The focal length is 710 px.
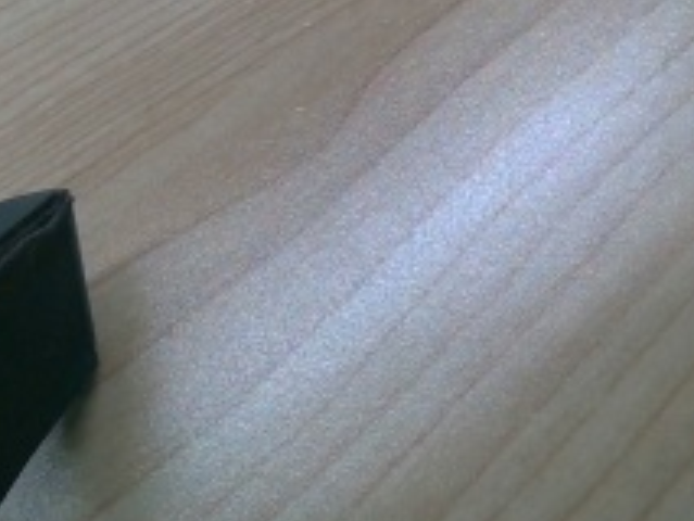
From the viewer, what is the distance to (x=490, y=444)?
91mm

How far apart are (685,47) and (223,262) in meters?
0.082

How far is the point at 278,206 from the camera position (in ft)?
0.341

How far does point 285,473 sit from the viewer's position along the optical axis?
9.1 centimetres

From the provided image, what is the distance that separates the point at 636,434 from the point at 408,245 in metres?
0.039

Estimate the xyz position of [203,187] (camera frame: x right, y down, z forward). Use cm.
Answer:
(-2.1, -1.1, 10.6)

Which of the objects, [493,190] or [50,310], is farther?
[493,190]

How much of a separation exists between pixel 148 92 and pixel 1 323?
5.2cm

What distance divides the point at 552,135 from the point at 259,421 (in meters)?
0.060

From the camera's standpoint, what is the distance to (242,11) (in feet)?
0.382

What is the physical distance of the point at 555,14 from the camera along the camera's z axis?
114 millimetres

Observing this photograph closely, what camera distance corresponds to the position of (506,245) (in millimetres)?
100

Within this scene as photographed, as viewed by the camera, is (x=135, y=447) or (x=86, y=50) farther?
(x=86, y=50)

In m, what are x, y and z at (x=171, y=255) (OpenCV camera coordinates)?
(-0.025, -0.001, 0.102)

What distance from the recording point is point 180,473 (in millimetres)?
92

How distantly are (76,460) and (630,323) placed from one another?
75mm

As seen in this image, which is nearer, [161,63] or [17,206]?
[17,206]

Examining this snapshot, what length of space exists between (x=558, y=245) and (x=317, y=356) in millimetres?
38

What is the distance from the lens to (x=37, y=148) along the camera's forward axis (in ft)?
0.358

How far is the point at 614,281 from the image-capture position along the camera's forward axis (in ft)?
0.321

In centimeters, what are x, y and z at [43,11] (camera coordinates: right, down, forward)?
(-5.0, -4.2, 11.8)
